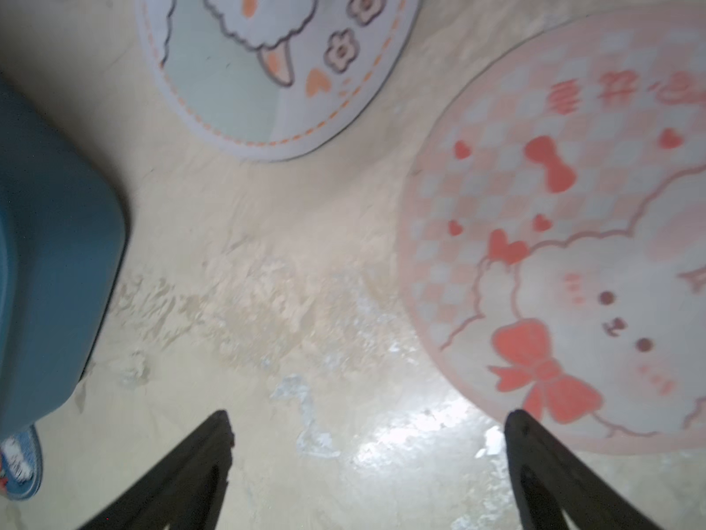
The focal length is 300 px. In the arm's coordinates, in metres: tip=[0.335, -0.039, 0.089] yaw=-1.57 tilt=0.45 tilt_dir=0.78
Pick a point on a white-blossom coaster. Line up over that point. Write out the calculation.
White-blossom coaster: at (269, 72)
Where the gripper would land: (414, 339)
Offset right in the image ≈ -0.085 m
Offset up in the image ≈ 0.137 m
Image right, in the arm's axes = (cos(yaw), sin(yaw)) = (cos(-1.57), sin(-1.57)) = (0.001, -1.000)
Image up, in the arm's axes = (-sin(yaw), cos(yaw)) = (1.000, 0.001)
Move = offset right * image right + offset up * image up = -0.085 * (0.001, -1.000) + 0.137 * (1.000, 0.001) = (0.137, 0.085) m
New position = tip + move = (0.335, -0.039) + (0.137, 0.085) = (0.472, 0.046) m
Length of the move = sqrt(0.137^2 + 0.085^2) = 0.161 m
Lined up before the move (within 0.02 m)? 0.161 >= 0.02, so no
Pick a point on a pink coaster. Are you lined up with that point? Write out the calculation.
Pink coaster: at (599, 230)
Where the gripper would land: (414, 339)
Offset right in the image ≈ 0.081 m
Offset up in the image ≈ 0.059 m
Image right, in the arm's axes = (cos(yaw), sin(yaw)) = (cos(-1.57), sin(-1.57)) = (0.001, -1.000)
Image up, in the arm's axes = (-sin(yaw), cos(yaw)) = (1.000, 0.001)
Move = offset right * image right + offset up * image up = 0.081 * (0.001, -1.000) + 0.059 * (1.000, 0.001) = (0.059, -0.081) m
New position = tip + move = (0.335, -0.039) + (0.059, -0.081) = (0.394, -0.120) m
Length of the move = sqrt(0.059^2 + (-0.081)^2) = 0.100 m
Lined up (within 0.02 m)? 0.100 >= 0.02, so no
